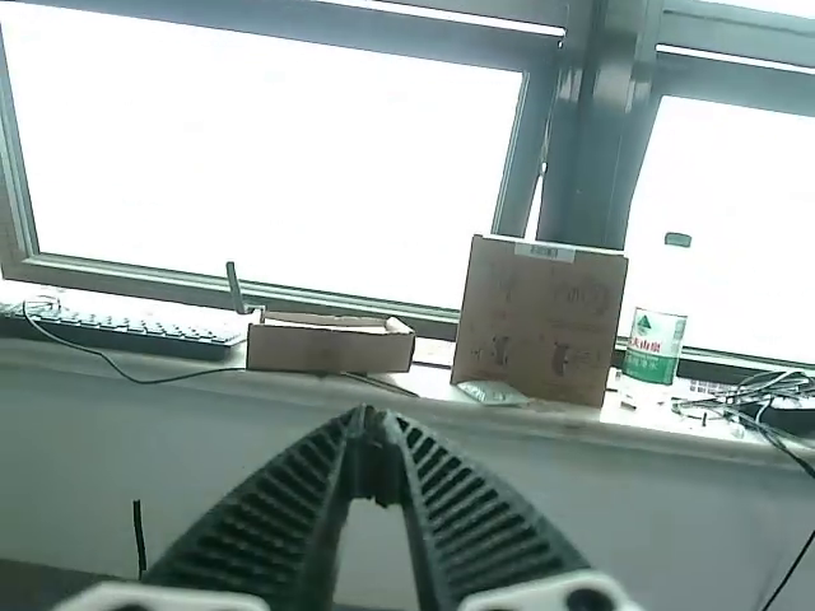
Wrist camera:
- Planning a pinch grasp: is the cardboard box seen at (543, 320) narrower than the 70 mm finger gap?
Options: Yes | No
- No
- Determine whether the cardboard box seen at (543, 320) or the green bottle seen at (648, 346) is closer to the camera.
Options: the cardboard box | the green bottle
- the cardboard box
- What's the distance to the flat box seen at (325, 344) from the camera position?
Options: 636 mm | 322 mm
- 636 mm
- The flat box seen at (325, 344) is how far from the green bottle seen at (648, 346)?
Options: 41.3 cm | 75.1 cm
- 41.3 cm
